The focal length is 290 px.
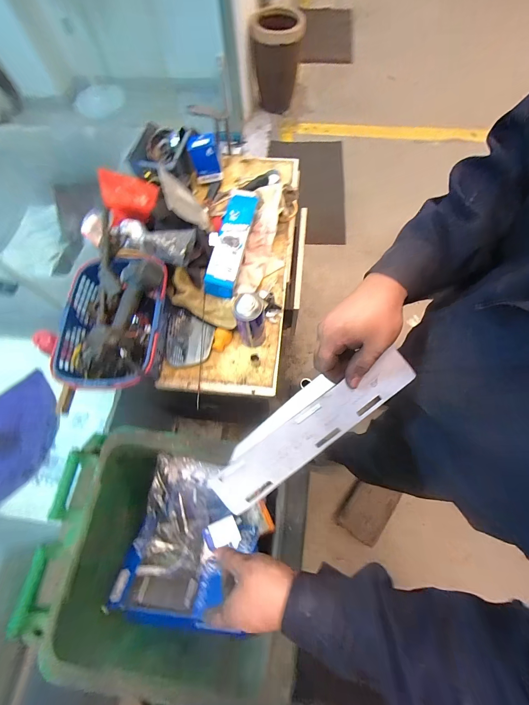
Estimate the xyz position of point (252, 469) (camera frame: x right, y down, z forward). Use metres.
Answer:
(-0.015, 0.146, 0.367)

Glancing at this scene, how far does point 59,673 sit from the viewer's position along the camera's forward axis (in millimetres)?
513

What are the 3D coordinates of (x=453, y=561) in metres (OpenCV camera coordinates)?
(0.717, 0.794, 1.112)

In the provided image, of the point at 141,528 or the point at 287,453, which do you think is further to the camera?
the point at 141,528

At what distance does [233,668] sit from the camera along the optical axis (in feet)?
1.85

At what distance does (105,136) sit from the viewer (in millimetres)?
1108

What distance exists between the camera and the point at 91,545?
71.1cm

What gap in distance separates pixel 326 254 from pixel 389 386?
1.40 m

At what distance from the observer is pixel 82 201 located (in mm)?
1305

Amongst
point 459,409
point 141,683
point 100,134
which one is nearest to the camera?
point 459,409

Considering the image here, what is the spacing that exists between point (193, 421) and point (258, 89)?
2257 millimetres

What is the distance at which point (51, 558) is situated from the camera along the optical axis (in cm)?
59.1

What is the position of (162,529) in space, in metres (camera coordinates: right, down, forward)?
(-0.274, 0.473, 0.783)

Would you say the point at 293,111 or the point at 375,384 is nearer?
the point at 375,384

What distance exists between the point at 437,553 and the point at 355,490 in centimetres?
36.7

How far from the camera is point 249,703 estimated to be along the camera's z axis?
0.52 metres

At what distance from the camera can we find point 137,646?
57.7cm

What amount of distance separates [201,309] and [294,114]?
198.6 centimetres

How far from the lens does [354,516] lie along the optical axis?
3.833ft

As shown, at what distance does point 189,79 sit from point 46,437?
237.5 cm

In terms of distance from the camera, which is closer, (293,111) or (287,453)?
(287,453)

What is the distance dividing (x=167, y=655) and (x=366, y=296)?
0.76 metres

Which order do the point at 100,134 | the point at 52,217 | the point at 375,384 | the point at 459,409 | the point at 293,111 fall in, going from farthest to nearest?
the point at 293,111
the point at 52,217
the point at 100,134
the point at 375,384
the point at 459,409
